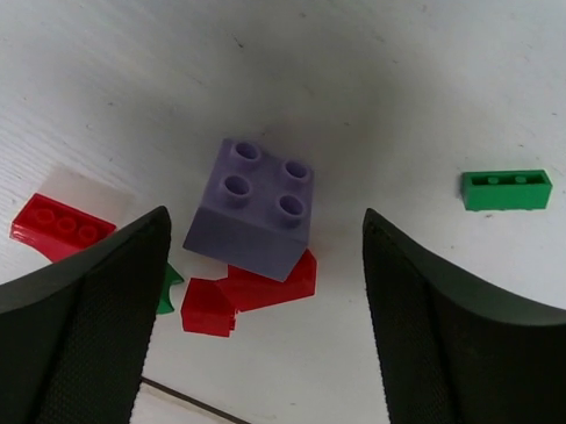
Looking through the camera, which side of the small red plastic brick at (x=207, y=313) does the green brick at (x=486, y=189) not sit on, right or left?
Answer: left
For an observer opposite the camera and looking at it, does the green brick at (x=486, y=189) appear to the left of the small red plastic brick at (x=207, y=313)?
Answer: yes
